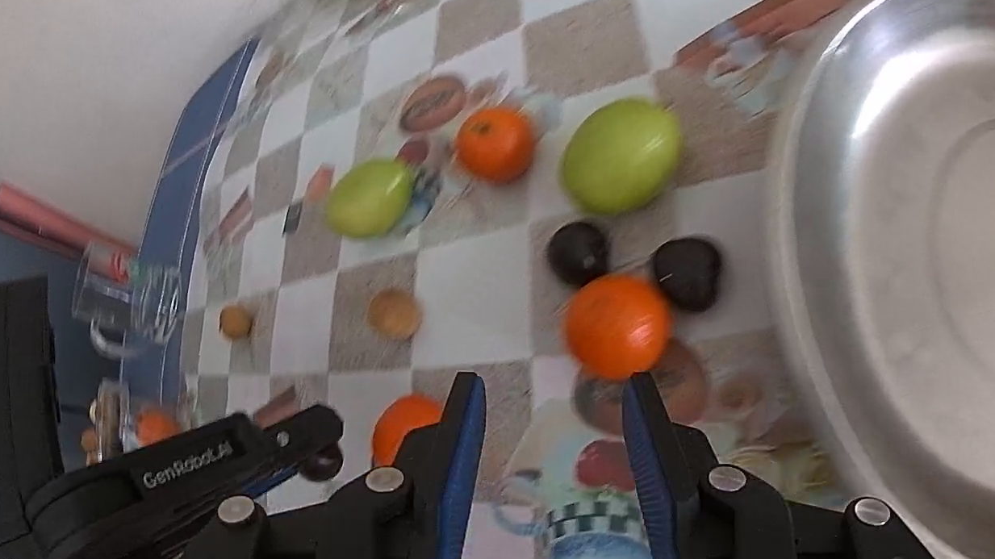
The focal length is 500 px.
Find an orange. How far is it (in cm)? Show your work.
Location: (616, 319)
Edges: (568, 346), (667, 305)
Size in pixels = √((667 − 568)² + (346 − 305)²) = 107 px
True size ≈ 3.6 cm
Distance = focal length × true size / size in pixels = 500 × 3.6 / 107 = 16.8 cm
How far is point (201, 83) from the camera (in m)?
0.599
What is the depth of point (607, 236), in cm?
20.0
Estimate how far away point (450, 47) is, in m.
0.290
